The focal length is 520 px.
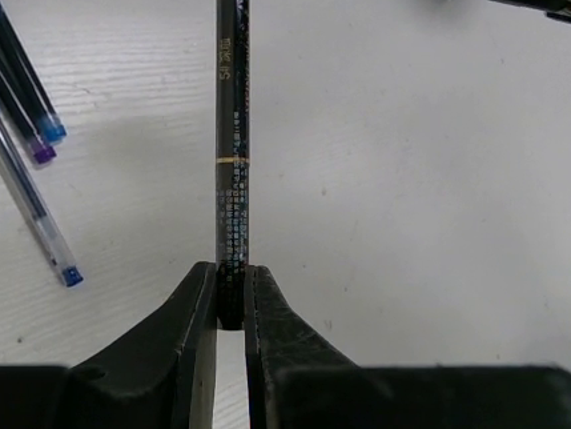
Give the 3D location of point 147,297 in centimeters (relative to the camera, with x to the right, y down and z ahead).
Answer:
(-7.0, 4.2, 25.7)

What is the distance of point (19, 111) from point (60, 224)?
5.4 cm

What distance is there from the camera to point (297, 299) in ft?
1.026

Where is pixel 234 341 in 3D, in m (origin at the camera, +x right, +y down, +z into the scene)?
(-0.028, 0.070, 0.284)

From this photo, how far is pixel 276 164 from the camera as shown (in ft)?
1.049

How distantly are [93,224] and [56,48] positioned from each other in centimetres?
8.9

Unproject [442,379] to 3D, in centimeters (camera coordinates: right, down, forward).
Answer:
(1.0, 1.1, 3.4)

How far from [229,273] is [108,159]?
0.463 ft

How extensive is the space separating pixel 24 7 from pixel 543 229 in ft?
1.500

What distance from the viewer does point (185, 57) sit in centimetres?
29.3

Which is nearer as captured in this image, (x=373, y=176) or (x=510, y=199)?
(x=373, y=176)

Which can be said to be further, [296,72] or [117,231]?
[296,72]

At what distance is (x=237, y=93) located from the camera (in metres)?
0.148

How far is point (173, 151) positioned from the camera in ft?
0.916

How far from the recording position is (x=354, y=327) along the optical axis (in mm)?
336

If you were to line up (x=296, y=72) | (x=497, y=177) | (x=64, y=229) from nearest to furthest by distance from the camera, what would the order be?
(x=64, y=229) < (x=296, y=72) < (x=497, y=177)

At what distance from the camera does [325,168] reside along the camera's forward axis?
0.343m

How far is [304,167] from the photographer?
33.3cm

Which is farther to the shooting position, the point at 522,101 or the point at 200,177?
the point at 522,101

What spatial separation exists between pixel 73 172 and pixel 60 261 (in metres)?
0.044

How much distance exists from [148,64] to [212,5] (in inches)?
2.42

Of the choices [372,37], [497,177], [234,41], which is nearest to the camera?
[234,41]

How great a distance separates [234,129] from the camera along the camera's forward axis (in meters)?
0.147
